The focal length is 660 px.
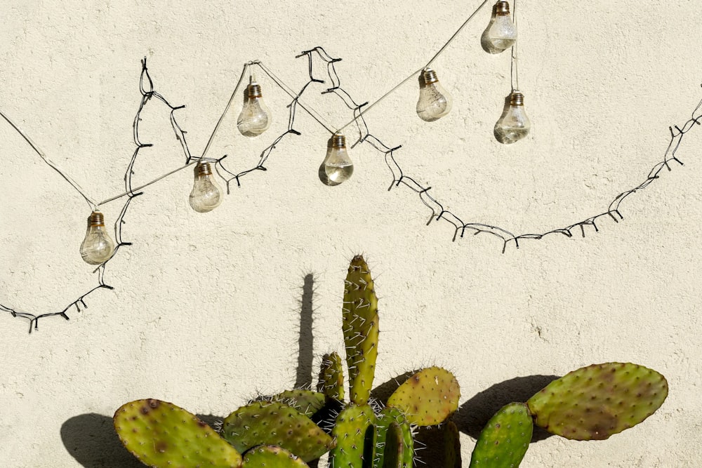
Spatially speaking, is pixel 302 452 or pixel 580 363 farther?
pixel 580 363

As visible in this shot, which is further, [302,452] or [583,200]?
[583,200]

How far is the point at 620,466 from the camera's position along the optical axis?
188 centimetres

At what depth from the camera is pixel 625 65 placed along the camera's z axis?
1.78 meters

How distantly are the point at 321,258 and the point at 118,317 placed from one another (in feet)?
1.77

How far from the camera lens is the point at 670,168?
1825 mm

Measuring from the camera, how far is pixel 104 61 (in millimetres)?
1637

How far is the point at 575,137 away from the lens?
1.79 meters

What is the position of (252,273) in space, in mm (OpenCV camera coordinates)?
(-258, 105, 1736)

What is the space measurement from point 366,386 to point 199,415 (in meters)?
0.49

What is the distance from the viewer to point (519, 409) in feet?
5.39

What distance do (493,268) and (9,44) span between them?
1348 millimetres

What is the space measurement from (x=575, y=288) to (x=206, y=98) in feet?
3.64

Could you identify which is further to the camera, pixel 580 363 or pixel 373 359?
pixel 580 363

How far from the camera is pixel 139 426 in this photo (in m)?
1.50

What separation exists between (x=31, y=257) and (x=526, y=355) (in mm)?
1325

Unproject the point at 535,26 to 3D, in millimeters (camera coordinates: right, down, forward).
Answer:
(487, -547, 1745)

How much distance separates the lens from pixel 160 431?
4.91 ft

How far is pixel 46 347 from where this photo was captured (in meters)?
1.68

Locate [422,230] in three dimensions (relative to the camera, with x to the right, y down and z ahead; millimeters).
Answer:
(193, -9, 1778)

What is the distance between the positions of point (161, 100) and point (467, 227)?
86 centimetres
